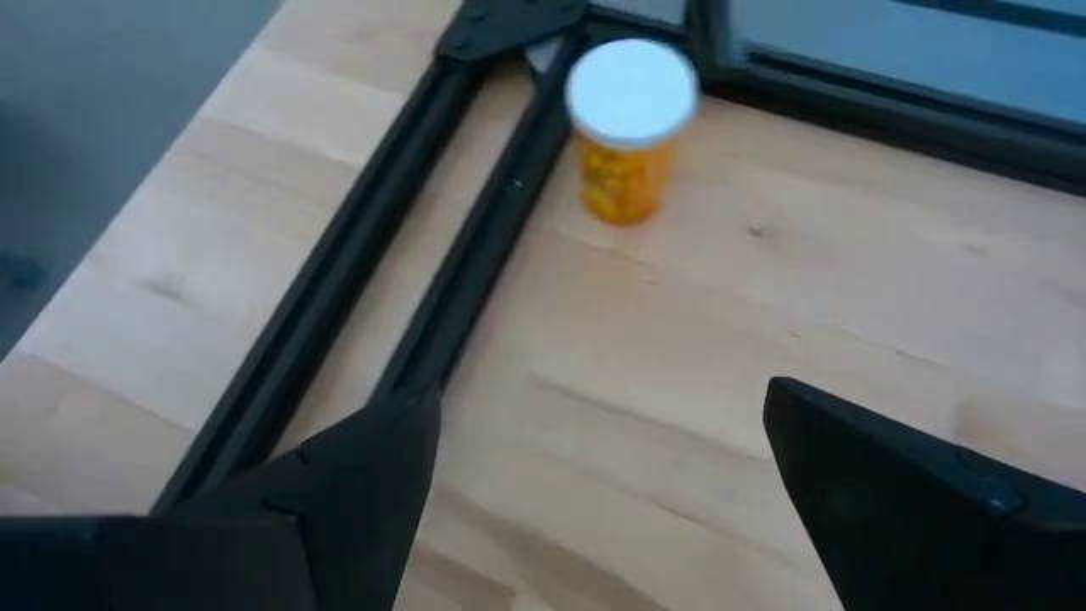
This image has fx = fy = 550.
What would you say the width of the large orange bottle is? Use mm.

~42 millimetres.

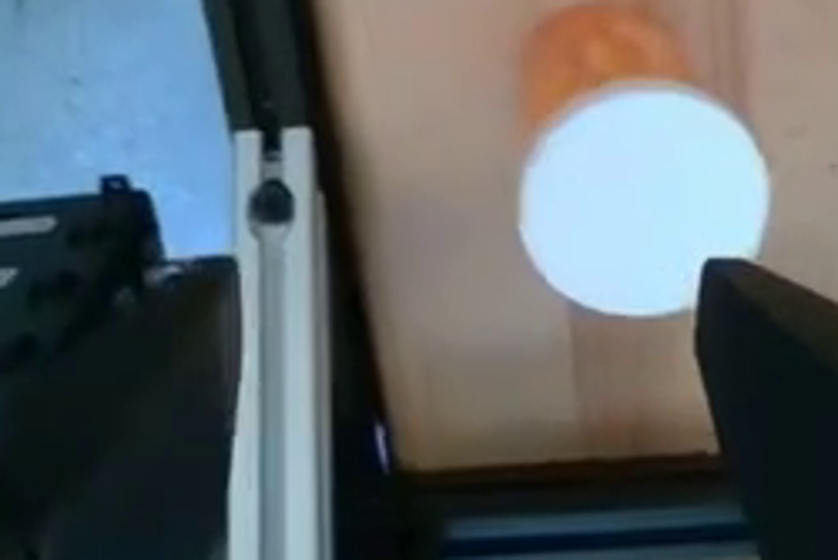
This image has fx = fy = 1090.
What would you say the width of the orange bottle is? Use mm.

~42 millimetres.

